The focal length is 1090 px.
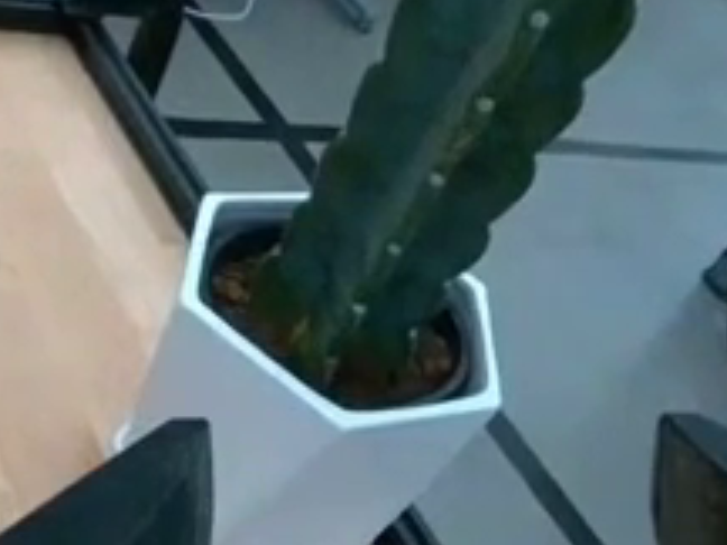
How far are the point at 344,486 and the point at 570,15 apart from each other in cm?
18.7

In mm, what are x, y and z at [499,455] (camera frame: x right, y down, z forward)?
(251, 343, 2048)

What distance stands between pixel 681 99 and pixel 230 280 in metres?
3.85

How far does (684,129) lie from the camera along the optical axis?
12.440 feet

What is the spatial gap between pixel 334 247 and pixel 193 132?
214.6 centimetres

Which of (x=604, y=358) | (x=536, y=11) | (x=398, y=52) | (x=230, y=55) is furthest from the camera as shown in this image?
(x=230, y=55)

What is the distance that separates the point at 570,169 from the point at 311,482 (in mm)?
2852

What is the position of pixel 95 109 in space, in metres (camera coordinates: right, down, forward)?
(-0.179, -0.108, 0.719)

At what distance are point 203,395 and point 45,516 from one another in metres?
0.33

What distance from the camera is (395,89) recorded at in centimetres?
37.1

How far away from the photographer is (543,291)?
2.58 metres

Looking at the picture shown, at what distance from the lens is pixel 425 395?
16.68 inches

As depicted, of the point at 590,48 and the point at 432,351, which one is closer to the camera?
the point at 590,48

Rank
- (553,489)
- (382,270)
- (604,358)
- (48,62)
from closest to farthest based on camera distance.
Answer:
(382,270) < (48,62) < (553,489) < (604,358)

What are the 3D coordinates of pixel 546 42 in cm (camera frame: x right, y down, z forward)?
(5.7, -7.2, 34.3)

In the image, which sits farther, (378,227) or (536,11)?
(378,227)

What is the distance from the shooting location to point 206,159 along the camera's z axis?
2.44m

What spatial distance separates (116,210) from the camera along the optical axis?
0.64 meters

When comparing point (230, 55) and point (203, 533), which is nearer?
point (203, 533)

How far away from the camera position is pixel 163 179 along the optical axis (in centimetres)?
67.8

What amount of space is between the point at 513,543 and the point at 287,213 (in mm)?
1534

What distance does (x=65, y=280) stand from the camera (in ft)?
1.89

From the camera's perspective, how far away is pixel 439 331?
17.89 inches
